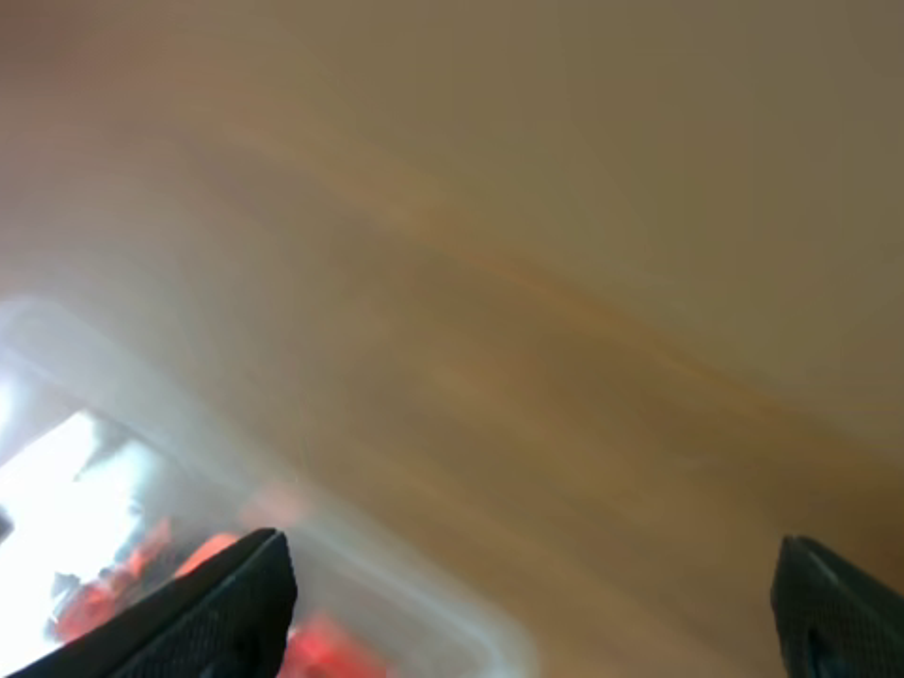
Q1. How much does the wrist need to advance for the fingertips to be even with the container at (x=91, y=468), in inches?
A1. Around 9.0 in

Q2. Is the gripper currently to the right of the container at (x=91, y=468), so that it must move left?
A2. Yep

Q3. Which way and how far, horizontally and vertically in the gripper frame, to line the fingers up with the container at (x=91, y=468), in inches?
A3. 10.6 in to the left / 6.1 in down

